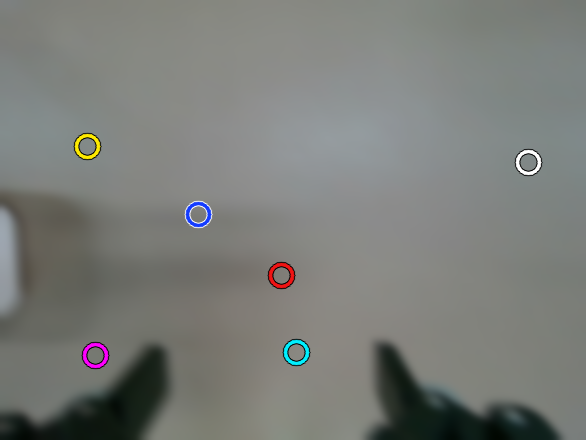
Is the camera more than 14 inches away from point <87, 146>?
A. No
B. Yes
B
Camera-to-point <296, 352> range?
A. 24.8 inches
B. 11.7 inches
A
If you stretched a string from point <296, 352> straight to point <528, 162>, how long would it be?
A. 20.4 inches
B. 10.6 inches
A
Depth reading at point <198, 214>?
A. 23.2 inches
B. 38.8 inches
A
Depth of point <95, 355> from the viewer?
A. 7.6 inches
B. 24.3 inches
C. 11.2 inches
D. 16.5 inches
B
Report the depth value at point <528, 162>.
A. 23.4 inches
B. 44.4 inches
A
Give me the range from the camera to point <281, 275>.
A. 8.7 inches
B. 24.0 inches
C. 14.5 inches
B
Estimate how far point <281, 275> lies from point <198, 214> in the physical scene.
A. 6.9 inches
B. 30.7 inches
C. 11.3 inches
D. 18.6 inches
A
